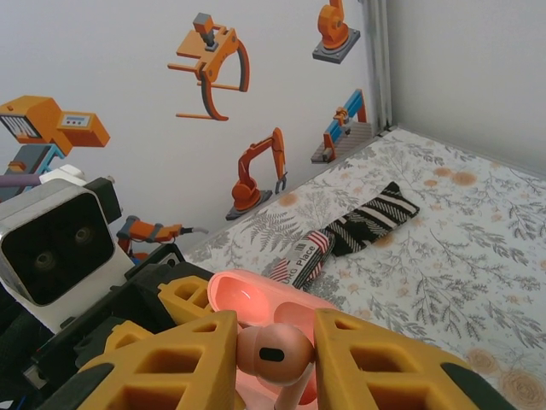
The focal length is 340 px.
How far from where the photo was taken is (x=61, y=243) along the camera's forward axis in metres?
0.14

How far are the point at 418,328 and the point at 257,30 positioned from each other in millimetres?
556

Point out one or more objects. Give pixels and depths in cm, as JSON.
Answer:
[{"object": "open case", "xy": [257, 299], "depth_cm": 13.5}]

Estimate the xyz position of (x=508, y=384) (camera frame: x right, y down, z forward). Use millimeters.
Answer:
(251, 193, 356)

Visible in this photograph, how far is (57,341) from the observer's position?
0.15 m

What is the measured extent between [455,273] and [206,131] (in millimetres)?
491

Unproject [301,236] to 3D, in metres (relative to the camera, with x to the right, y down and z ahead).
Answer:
(0.050, 0.058, 0.610)

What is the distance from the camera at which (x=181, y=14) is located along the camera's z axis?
0.54 meters

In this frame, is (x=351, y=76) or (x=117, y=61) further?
(x=351, y=76)

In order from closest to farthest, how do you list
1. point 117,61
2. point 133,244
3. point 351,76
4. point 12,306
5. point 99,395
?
1. point 99,395
2. point 12,306
3. point 117,61
4. point 133,244
5. point 351,76

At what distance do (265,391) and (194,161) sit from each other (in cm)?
59.1

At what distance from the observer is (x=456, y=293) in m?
0.45

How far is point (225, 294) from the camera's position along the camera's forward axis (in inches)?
5.56

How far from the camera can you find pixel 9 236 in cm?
12.4

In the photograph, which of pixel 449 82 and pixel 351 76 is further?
pixel 351 76

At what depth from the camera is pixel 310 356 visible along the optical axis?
86 millimetres

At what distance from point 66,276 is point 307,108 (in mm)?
665

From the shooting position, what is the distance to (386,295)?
474 millimetres
